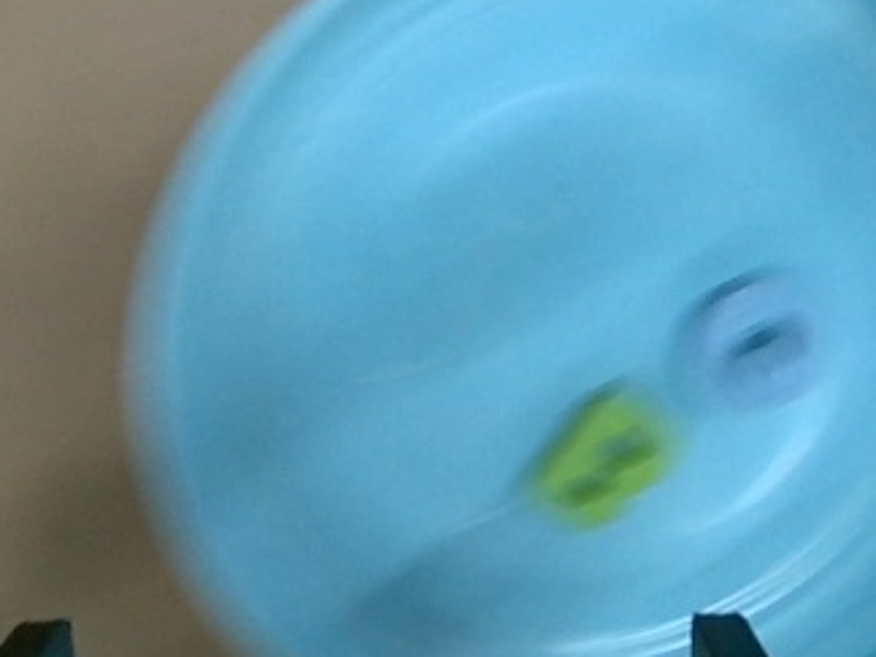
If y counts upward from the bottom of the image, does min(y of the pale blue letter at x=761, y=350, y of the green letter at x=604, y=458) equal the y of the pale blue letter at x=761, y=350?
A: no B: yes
A
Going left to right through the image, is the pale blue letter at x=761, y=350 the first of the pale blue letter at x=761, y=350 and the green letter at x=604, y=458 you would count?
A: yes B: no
B
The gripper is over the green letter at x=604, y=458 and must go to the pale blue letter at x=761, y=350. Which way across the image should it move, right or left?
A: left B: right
B
